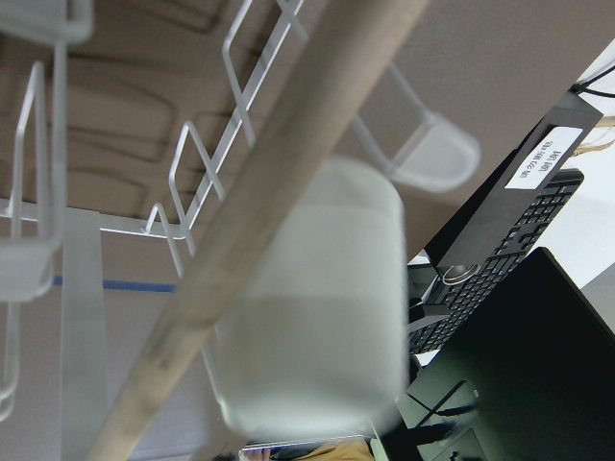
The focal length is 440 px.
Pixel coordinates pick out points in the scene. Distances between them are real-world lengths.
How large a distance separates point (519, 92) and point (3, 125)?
0.338 meters

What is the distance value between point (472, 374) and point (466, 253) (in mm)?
145

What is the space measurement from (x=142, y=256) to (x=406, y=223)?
22.8 centimetres

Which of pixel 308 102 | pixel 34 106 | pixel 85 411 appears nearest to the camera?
pixel 308 102

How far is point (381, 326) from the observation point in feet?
0.375

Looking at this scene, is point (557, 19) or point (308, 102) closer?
point (308, 102)

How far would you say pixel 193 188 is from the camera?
29.9cm

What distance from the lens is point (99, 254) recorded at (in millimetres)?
264

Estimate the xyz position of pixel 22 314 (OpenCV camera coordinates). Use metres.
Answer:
(-0.216, 0.065, 0.334)

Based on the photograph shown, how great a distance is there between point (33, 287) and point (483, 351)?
50.5 centimetres

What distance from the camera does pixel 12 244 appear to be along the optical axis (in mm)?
93

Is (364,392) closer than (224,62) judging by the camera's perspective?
Yes

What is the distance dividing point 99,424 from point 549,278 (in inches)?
16.29

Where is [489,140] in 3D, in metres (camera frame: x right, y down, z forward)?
(0.148, -0.072, 0.362)

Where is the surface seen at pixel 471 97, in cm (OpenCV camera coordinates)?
(11.8, -9.5, 32.2)

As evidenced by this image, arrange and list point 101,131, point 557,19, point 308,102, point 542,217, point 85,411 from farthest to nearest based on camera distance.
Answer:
point 542,217 → point 557,19 → point 101,131 → point 85,411 → point 308,102

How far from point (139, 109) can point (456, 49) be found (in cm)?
20.1

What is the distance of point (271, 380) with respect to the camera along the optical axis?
0.109 metres

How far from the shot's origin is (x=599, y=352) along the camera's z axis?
0.392 m

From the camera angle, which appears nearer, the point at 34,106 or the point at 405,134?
the point at 34,106

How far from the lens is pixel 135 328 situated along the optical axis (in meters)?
0.393

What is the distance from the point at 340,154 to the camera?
1.054ft

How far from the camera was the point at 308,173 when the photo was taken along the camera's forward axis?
8.2 cm
